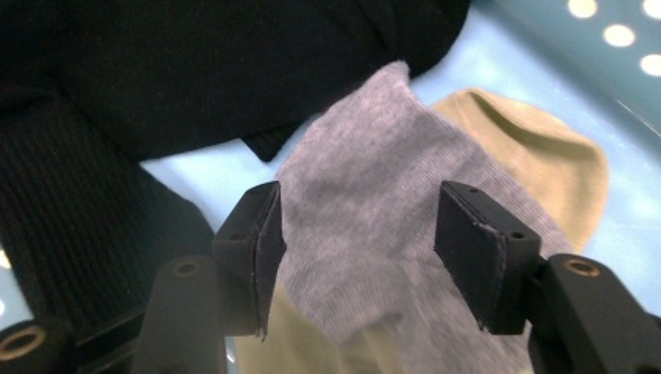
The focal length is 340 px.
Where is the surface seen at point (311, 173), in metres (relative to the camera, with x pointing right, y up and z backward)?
(-0.005, 0.004, -0.091)

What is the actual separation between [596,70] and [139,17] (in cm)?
17.7

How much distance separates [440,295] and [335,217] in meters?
0.037

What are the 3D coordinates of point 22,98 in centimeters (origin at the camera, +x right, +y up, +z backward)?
(-12.2, 3.5, -13.4)

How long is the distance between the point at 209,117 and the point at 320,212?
6.9 cm

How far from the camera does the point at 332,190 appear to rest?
0.092 metres

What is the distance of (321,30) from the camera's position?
12.5cm

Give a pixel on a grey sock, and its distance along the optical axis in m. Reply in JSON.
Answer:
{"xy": [367, 211], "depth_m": 0.095}

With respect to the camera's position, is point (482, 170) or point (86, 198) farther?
point (86, 198)

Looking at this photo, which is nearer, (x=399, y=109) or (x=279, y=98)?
(x=399, y=109)

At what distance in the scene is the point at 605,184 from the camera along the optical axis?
11.1 centimetres

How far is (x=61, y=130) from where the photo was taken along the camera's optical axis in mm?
135

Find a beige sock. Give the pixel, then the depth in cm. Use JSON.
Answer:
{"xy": [546, 156], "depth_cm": 11.9}

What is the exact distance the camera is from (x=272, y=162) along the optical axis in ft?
0.446

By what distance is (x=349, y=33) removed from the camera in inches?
4.85

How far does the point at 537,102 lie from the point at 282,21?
0.101 m

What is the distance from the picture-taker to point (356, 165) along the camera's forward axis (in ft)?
0.317

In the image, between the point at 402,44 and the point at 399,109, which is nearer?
the point at 399,109

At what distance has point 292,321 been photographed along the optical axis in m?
0.127
